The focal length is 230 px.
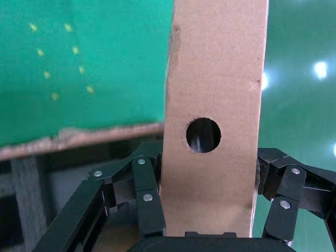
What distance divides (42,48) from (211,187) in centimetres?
58.4

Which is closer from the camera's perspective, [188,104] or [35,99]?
[188,104]

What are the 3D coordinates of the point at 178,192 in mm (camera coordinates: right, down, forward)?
(5, 34, 114)

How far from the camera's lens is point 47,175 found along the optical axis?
41.6cm

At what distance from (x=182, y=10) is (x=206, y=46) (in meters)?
0.02

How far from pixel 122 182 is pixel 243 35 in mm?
93

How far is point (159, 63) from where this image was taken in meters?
0.64

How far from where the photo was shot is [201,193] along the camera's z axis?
0.11m

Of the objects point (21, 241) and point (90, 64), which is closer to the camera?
point (21, 241)

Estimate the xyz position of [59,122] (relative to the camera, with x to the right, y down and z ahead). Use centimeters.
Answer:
(-25.3, -0.8, 55.4)

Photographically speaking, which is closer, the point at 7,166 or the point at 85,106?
the point at 7,166

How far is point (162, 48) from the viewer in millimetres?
644

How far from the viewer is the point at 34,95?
54.5cm

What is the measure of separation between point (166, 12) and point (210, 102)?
24.62 inches

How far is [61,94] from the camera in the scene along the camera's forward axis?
1.841 ft

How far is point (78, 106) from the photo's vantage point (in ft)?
1.87

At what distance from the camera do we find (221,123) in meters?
0.11
